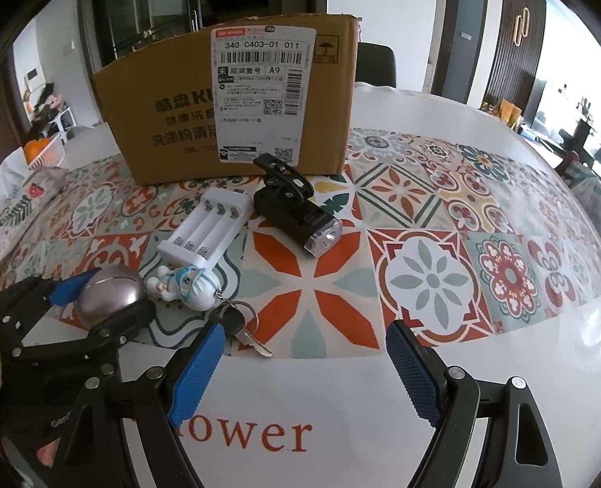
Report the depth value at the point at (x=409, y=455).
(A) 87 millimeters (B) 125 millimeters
A

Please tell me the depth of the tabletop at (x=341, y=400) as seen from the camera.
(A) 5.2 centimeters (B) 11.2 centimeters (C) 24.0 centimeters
B

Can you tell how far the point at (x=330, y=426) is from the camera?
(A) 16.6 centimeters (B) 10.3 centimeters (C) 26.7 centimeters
B

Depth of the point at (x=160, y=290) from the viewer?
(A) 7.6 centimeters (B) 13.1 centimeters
B

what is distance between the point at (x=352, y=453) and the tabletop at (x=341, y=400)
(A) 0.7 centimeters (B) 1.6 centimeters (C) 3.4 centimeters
C

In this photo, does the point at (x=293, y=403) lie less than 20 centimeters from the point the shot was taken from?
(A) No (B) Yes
B

